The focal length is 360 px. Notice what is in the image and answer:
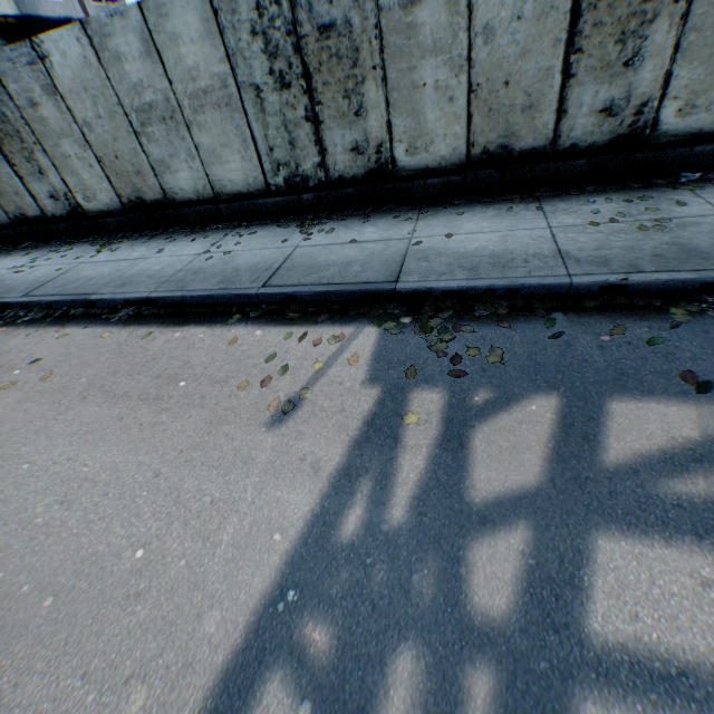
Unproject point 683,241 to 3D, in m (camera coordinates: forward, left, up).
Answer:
(3.89, -3.56, 1.26)

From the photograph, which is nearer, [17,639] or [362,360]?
[17,639]

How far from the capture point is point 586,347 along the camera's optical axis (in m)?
3.18

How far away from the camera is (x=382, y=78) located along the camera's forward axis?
538cm

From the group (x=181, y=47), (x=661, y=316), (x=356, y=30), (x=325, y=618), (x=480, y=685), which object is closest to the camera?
(x=480, y=685)

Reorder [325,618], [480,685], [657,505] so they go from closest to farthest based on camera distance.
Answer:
[480,685] → [325,618] → [657,505]

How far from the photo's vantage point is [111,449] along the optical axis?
3.23 metres

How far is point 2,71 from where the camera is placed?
6.70 metres

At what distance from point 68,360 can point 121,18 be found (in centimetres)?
556

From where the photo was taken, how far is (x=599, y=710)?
4.94 ft

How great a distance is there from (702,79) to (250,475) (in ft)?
23.5

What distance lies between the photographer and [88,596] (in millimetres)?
2244

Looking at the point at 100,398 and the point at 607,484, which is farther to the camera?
the point at 100,398

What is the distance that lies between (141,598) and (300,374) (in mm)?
2058

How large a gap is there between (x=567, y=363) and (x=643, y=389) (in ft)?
1.80

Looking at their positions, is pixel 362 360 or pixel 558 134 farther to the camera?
pixel 558 134

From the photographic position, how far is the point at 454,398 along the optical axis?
298 centimetres

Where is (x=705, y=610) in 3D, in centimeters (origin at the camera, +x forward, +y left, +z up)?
(169, -165, -120)

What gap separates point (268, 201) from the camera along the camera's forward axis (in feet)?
23.0

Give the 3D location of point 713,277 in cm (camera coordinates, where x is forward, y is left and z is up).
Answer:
(333, -333, 74)

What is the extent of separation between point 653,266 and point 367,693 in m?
4.34

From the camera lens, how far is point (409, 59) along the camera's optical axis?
5.16 meters

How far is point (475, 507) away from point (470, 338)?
1767 mm
